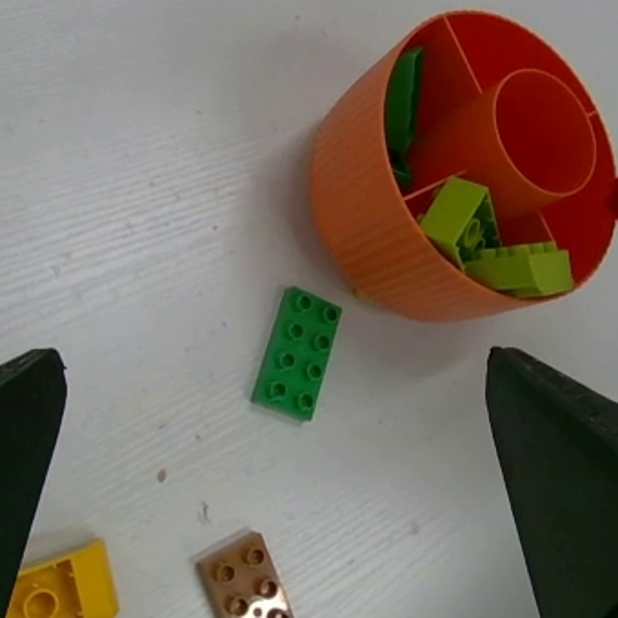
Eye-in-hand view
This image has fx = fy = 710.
> Numbering them 1 and 2 from the right in this photo, which gets number 1, the small yellow lego at column 64, row 595 or the green lego at column 302, row 335?
A) the green lego B) the small yellow lego
A) the green lego
> A guess about which side of the green lego at column 302, row 335 the small yellow lego at column 64, row 595 is on turned out correct. Which side was guessed, right or left?
A) left B) right
A) left
> If the image is read out row by row starting from the top, is the green lego at column 302, row 335 reached before the small yellow lego at column 64, row 595?
A) no B) yes
B) yes
